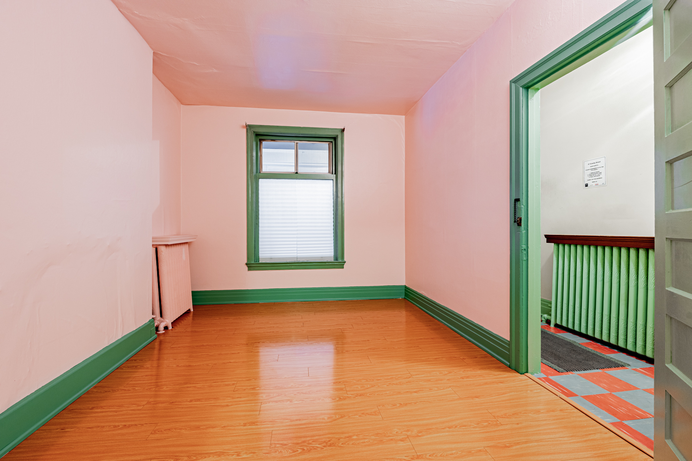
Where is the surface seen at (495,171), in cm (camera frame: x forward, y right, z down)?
(236, 109, -43)

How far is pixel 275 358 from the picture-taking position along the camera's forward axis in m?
2.37

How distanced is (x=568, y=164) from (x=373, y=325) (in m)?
2.46

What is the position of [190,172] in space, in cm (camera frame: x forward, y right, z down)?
(402, -192, -72)

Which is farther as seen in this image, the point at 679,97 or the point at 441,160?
the point at 441,160

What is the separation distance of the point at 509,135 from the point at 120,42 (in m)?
2.75

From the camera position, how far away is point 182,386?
6.43 ft

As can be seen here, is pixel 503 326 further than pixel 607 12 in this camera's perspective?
Yes

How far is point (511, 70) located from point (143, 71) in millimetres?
2772

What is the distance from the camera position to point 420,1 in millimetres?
2160

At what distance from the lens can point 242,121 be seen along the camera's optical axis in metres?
4.11

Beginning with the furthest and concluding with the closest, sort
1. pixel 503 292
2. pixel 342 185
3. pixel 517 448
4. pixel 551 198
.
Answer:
pixel 342 185 > pixel 551 198 > pixel 503 292 > pixel 517 448

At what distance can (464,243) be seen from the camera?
282cm

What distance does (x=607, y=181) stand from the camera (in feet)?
9.20

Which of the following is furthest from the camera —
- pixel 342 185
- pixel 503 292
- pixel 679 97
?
pixel 342 185

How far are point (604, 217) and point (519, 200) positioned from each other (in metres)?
1.37

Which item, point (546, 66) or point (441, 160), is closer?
point (546, 66)

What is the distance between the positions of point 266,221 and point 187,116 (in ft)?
5.24

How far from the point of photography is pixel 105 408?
5.61 ft

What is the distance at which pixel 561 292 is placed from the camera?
3.06 m

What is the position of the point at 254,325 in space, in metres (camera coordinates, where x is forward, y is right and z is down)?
(3.20, -0.90, 0.93)

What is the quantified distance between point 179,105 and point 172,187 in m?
1.05

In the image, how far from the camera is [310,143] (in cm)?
439
